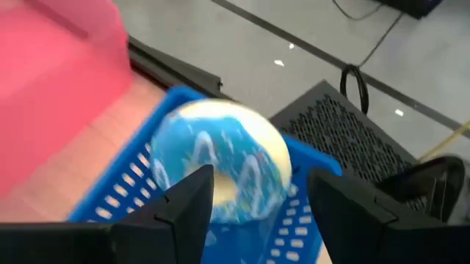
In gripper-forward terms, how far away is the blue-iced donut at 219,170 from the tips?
1.3 cm
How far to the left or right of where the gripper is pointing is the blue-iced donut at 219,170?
left: 1.9 cm
